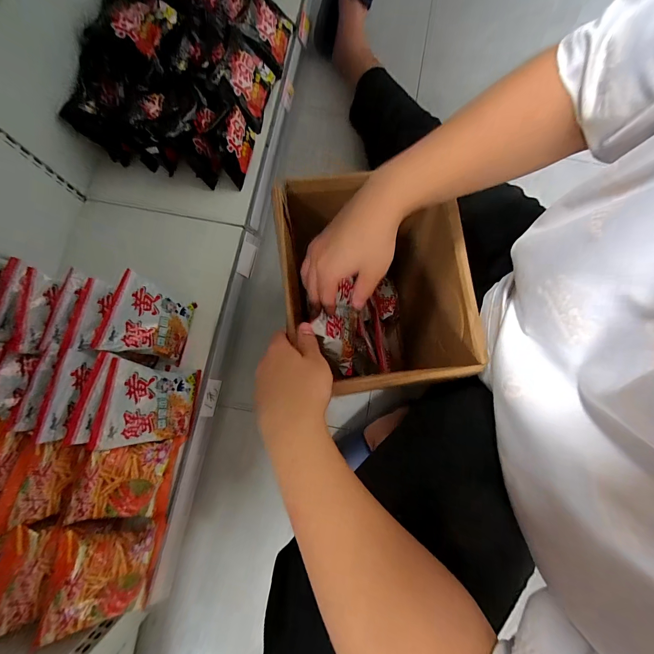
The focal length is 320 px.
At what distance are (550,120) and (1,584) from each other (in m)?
0.864

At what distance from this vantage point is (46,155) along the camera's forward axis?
59.5cm

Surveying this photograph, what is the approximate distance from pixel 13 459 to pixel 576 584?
2.141 feet

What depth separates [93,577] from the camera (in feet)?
1.519

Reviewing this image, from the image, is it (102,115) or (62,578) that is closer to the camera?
(62,578)

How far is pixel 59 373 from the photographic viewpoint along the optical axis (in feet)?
1.606

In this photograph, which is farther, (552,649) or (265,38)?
(265,38)

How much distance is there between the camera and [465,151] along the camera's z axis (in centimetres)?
32.9

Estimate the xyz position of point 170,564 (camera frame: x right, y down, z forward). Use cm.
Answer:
(-26.7, 40.5, 56.0)

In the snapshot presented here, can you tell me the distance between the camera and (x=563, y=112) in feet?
0.999

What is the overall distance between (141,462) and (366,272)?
46.6 centimetres

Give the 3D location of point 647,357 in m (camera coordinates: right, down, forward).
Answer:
(0.228, 0.021, 0.224)

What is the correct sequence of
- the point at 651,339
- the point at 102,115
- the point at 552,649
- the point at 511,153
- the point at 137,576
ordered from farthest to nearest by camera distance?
the point at 102,115, the point at 137,576, the point at 511,153, the point at 651,339, the point at 552,649

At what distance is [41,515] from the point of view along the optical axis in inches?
18.40

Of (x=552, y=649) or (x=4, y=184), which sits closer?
(x=552, y=649)

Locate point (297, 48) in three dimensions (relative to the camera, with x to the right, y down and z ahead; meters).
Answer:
(-0.070, -0.673, 0.757)

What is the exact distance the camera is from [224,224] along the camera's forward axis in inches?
26.17

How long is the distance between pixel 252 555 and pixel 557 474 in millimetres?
581

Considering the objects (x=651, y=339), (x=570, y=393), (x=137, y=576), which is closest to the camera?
(x=651, y=339)

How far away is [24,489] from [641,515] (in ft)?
2.217

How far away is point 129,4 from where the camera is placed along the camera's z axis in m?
0.578

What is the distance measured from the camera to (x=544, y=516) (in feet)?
0.824

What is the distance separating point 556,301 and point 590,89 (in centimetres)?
18.3
